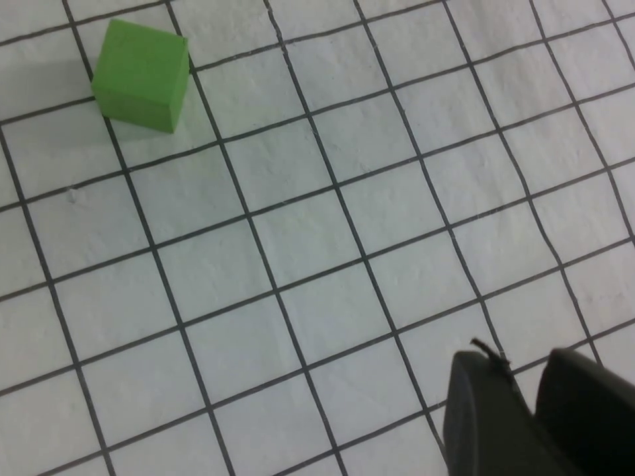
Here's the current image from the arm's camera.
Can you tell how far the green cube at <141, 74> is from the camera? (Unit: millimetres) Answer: Approximately 262 mm
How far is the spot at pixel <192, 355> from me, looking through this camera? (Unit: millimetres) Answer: Approximately 279 mm
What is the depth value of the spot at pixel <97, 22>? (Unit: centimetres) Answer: Approximately 29.9 cm
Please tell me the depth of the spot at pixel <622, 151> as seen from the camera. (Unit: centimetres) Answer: Approximately 35.0 cm
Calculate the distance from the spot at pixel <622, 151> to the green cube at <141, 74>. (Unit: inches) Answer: Approximately 10.5 in
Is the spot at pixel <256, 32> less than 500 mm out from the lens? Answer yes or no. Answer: Yes
